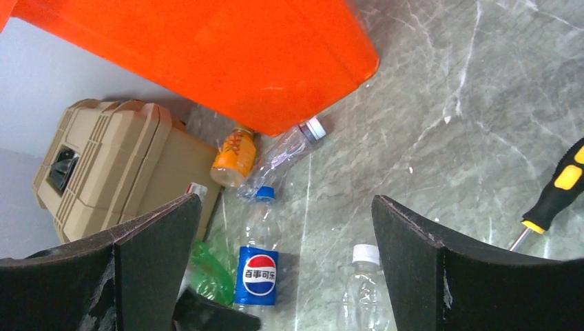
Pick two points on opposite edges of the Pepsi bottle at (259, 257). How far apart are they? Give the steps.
Real span: about 5.5 cm
Opposite edges: (239, 255), (277, 259)
Apparent span = sqrt((277 - 239)^2 + (259 - 255)^2) = 38 px
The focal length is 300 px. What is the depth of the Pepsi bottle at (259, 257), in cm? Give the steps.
Distance from the camera = focal length * real span / apparent span = 300 * 5.5 / 38 = 43.4 cm
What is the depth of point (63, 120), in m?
0.663
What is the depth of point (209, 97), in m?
0.419
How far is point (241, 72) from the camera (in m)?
0.389
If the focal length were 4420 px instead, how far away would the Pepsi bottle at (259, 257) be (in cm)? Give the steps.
Distance from the camera = focal length * real span / apparent span = 4420 * 5.5 / 38 = 639.7 cm
